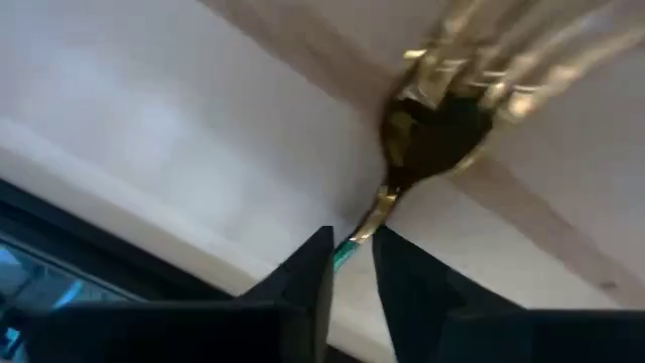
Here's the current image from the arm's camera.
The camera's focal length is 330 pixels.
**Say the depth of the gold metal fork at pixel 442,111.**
Roughly 6.8cm

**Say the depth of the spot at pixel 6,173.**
Roughly 13.3cm

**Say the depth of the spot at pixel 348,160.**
Roughly 8.5cm

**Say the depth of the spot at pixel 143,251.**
Roughly 15.5cm

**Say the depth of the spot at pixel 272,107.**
Roughly 7.9cm

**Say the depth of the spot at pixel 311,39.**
Roughly 6.5cm

